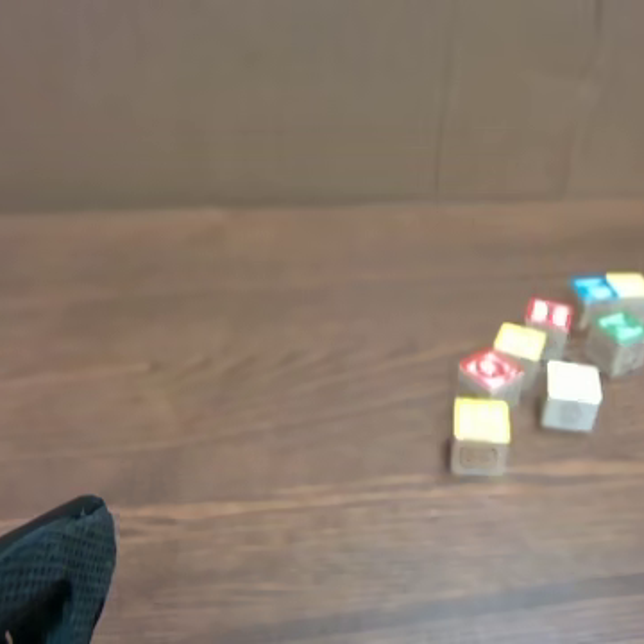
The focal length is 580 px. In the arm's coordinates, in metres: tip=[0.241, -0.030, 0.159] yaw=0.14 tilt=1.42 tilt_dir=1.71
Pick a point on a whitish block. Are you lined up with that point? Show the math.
Whitish block: at (480, 446)
Where the gripper would land, going straight down: below the picture
Offset right in the picture ≈ 0.048 m
Offset up in the picture ≈ 0.160 m
Picture right, in the arm's axes = (cos(yaw), sin(yaw)) = (cos(0.14), sin(0.14)) = (0.990, 0.140)
Picture up, in the arm's axes = (-sin(yaw), cos(yaw)) = (-0.140, 0.990)
Move = offset right × picture right + offset up × picture up = 0.048 × (0.990, 0.140) + 0.160 × (-0.140, 0.990) = (0.025, 0.165) m
Goal = tip + move = (0.241, -0.030) + (0.025, 0.165) = (0.266, 0.135) m
Length of the move = √(0.025² + 0.165²) = 0.167 m
Lined up (within 0.02 m)? 0.167 ≥ 0.02, so no
